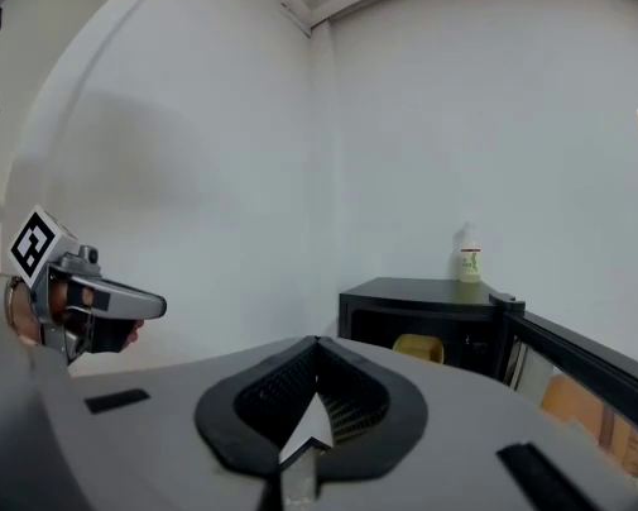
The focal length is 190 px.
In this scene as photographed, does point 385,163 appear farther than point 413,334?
Yes

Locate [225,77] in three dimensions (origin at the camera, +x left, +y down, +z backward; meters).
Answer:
(0.339, -0.633, -0.486)

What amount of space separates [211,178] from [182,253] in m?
0.236

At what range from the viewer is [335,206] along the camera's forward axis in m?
0.824

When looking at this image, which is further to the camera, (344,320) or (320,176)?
(320,176)

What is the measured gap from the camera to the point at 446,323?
1.344ft

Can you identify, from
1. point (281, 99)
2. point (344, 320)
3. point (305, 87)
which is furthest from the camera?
point (305, 87)

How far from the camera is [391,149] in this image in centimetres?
70.2

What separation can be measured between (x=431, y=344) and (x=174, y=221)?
0.753 meters

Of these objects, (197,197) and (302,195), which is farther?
(302,195)

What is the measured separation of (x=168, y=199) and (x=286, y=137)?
1.864ft

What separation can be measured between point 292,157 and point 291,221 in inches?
11.73

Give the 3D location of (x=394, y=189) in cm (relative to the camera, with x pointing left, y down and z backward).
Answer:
(-30.3, -26.4, -70.6)

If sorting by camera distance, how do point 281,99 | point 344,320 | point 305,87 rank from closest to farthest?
point 344,320, point 281,99, point 305,87

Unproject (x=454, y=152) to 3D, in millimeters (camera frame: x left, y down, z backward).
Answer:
(-506, -380, -567)

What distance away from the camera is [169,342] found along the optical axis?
40.8cm

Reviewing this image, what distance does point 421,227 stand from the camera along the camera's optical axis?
0.659m

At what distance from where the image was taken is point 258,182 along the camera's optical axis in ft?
2.134

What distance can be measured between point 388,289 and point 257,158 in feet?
2.065

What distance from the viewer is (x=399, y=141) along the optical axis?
2.225 feet

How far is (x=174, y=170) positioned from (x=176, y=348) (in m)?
0.480

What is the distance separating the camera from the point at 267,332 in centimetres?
68.4

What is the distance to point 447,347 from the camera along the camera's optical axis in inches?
15.80
